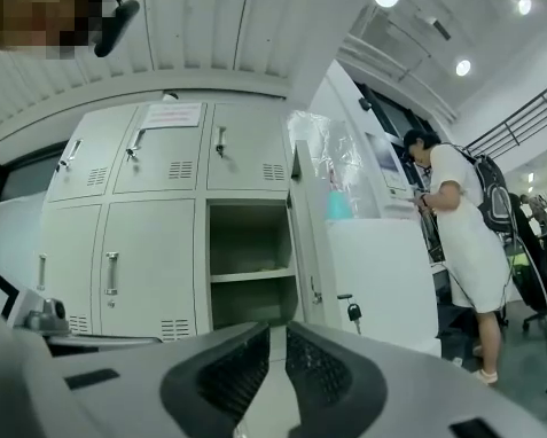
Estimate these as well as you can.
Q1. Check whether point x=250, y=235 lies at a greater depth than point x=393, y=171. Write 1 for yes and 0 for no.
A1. 0

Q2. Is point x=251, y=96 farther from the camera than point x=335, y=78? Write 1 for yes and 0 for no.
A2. 0

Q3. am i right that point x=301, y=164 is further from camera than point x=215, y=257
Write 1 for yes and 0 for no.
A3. 0

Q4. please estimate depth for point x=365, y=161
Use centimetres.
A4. 150 cm

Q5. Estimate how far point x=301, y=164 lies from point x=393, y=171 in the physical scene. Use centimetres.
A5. 183 cm

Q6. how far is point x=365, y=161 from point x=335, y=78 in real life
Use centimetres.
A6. 174 cm

